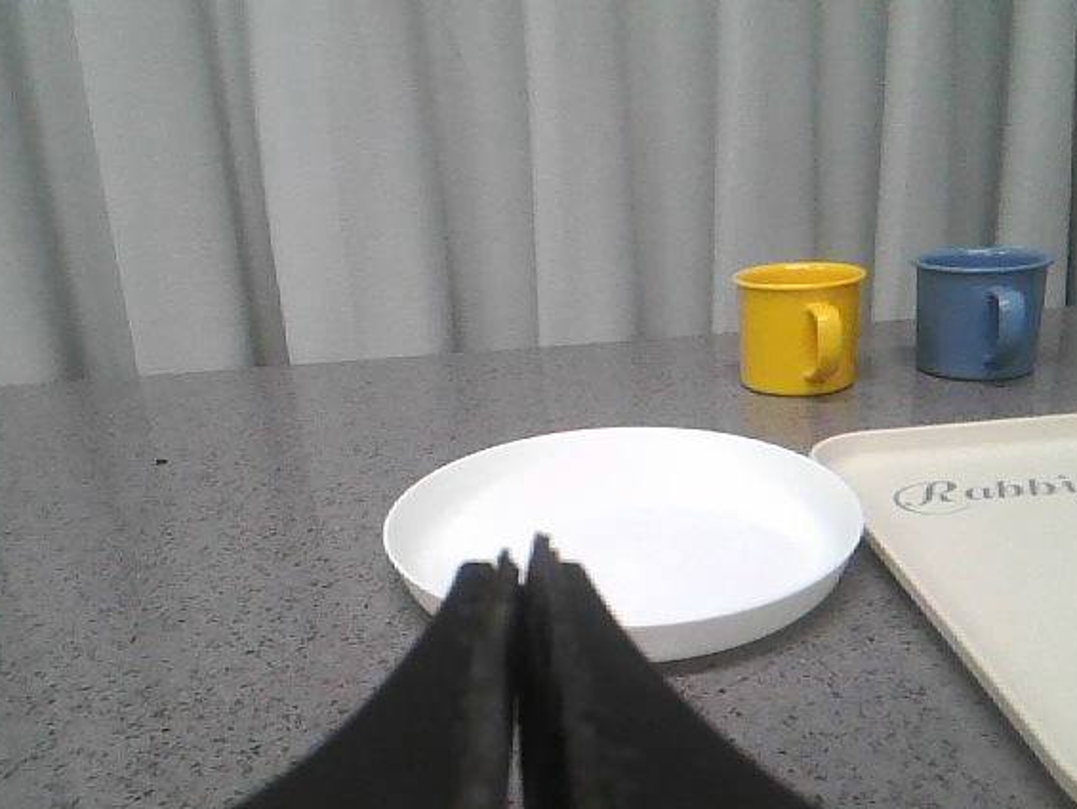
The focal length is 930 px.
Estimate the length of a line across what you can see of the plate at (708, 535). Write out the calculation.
True span ≈ 17.3 cm
Opposite edges: (384, 543), (856, 543)
Span in pixels = 856 − 384 = 472 px
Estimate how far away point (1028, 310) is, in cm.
53.2
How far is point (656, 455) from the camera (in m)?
0.446
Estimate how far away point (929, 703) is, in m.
0.271
